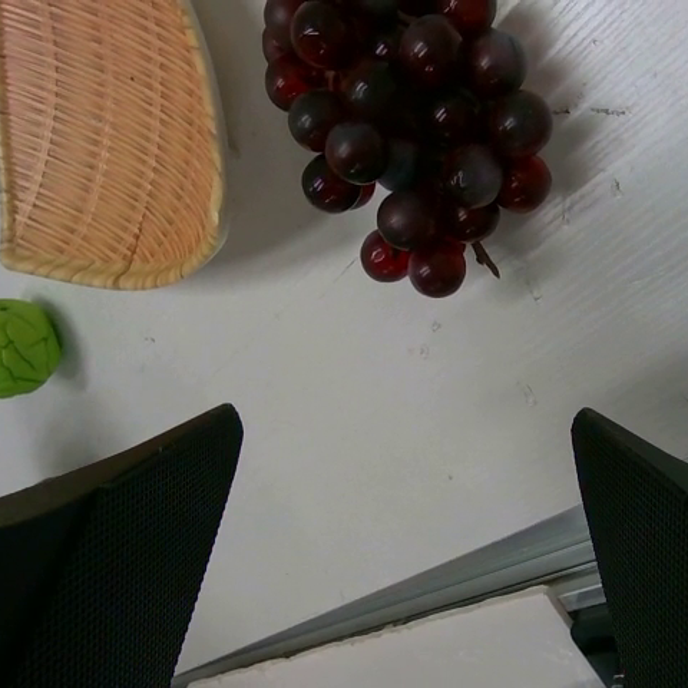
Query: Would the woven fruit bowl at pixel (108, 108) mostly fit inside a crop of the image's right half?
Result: no
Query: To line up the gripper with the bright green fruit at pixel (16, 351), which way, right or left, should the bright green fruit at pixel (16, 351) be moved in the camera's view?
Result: right
